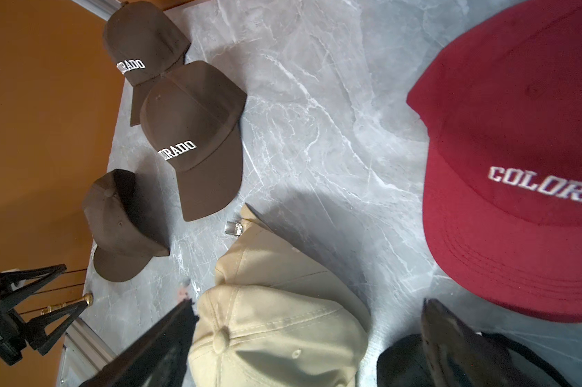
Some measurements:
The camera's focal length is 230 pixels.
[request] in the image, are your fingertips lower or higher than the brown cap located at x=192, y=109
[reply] The fingertips are lower in the image.
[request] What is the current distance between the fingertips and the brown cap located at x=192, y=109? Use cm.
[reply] The gap is 31.3 cm.
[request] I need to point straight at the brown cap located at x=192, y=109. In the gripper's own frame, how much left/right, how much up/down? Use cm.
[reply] Go 16.3 cm to the left and 2.8 cm up.
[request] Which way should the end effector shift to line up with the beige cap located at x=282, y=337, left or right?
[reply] Left, no doubt.
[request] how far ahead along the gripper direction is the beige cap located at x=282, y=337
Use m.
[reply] 0.053 m or so.
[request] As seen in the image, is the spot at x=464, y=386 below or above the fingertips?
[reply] In the image, the spot at x=464, y=386 is below the fingertips.
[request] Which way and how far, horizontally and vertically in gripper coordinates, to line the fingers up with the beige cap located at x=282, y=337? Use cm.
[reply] The sideways and vertical offset from the gripper's axis to the beige cap located at x=282, y=337 is 2.2 cm to the left and 10.2 cm down.
